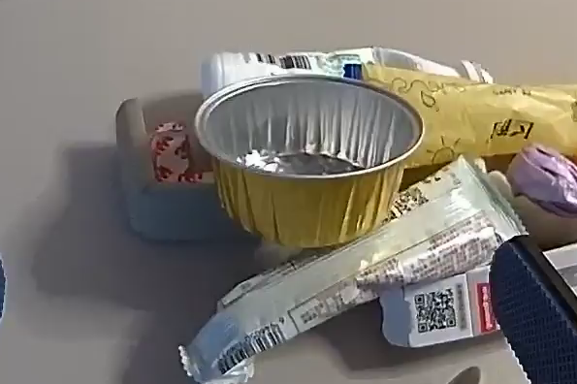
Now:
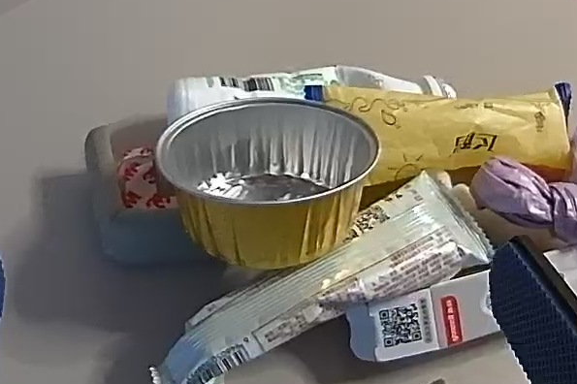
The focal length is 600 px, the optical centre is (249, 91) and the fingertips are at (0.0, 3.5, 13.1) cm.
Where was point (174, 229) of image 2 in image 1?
[209, 204]
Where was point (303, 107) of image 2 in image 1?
[342, 85]
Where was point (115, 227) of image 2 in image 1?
[146, 200]
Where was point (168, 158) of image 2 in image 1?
[205, 131]
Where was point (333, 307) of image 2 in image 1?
[370, 289]
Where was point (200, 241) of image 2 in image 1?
[236, 217]
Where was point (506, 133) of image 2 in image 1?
[543, 121]
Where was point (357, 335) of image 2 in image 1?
[390, 319]
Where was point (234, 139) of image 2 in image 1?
[270, 115]
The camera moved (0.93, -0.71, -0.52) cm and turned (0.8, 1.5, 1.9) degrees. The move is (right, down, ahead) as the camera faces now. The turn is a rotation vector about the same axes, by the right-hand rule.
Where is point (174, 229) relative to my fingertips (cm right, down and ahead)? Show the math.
Match in image 1: (209, 204)
Lens distortion: too large to triangulate
Depth ≈ 24.2 cm
Right of the camera ≈ -3.1 cm
Down from the camera ≈ 5.7 cm
Offset = (right, down, depth) - fingertips = (-3.1, 5.7, 24.2) - (0.0, 3.5, 13.1) = (-3.1, 2.2, 11.1) cm
Between the fingers? no
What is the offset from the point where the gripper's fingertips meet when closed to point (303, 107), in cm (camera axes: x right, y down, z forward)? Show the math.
Match in image 1: (342, 85)
Lens distortion: small
Corrected for the turn = (342, 85) rotated by (-0.8, -1.5, -1.9) degrees = (326, 91)
Parallax in x = 326 - 303 = 23 px
Pixels from centre = 326 - 249 = 77 px
Depth = (focal length × move right - pixels from centre × move ahead) / parallax = (600 × 0.93 - 77 × (-0.52)) / 23 = (558 - (-40.04)) / 23 = 598.04 / 23 = 26.0 cm
Right of the camera = (x - centre x) × depth / focal length = (303 - 249) × 26.0 / 600 = 2.3 cm
Down from the camera = (y - centre y) × depth / focal length = (107 - 91) × 26.0 / 600 = 0.7 cm
Offset = (right, down, depth) - fingertips = (2.3, 0.7, 26.0) - (0.0, 3.5, 13.1) = (2.3, -2.8, 12.9) cm
Between the fingers? no
